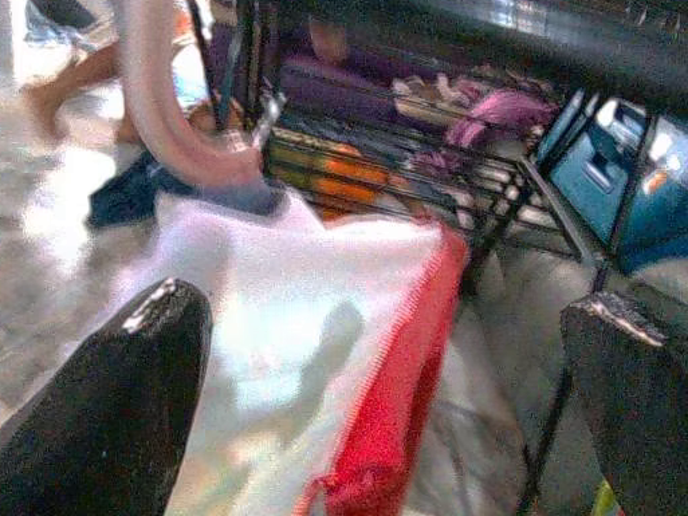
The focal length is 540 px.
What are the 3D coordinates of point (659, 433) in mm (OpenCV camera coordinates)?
(43, 24, 74)

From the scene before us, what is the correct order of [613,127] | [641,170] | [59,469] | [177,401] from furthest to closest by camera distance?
[613,127] → [641,170] → [177,401] → [59,469]

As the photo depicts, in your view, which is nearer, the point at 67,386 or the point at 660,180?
the point at 67,386

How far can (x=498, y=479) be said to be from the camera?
38.83 inches

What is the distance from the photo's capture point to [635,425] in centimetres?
7.9

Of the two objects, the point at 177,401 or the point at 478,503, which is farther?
the point at 478,503

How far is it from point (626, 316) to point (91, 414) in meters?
0.08

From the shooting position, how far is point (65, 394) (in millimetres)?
64

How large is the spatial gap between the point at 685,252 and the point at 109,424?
99.4 cm

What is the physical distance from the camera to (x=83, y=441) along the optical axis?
2.36 inches

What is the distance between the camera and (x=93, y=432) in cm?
6.1

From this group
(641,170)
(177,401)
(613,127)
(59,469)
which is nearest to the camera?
(59,469)

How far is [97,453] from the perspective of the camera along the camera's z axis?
0.06 meters

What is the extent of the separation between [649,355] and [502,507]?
3.272 feet

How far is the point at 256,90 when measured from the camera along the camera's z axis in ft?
3.01

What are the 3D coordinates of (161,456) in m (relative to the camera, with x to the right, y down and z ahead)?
(-0.027, 0.030, 0.080)

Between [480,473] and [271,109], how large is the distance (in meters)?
0.75

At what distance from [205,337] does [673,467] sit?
0.248 ft

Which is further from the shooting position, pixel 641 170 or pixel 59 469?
pixel 641 170

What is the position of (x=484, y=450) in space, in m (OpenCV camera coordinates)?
(0.272, 0.374, 1.033)

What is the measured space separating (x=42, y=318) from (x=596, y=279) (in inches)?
40.28

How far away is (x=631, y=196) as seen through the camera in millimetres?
802

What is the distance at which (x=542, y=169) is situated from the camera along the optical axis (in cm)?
101.6
